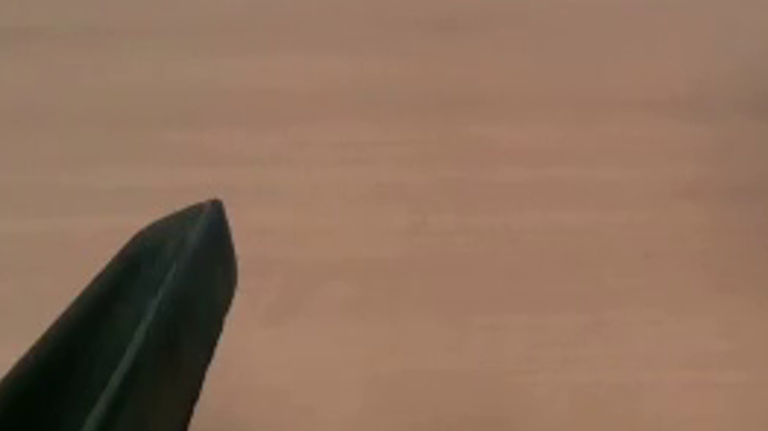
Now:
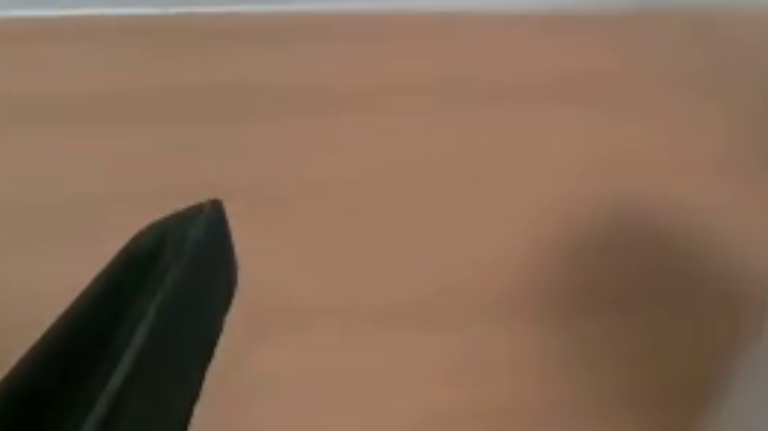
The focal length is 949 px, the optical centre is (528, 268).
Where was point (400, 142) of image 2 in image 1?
out of view
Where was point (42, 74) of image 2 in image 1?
out of view
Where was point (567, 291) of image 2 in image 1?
out of view
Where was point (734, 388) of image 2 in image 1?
out of view
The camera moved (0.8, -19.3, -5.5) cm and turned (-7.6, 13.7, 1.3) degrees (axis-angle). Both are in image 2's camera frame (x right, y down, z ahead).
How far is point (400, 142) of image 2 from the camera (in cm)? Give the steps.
Same point in image 1: out of view, so can't triangulate
Depth ≈ 70.8 cm
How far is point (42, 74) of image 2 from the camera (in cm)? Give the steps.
Same point in image 1: out of view, so can't triangulate
Depth ≈ 70.3 cm
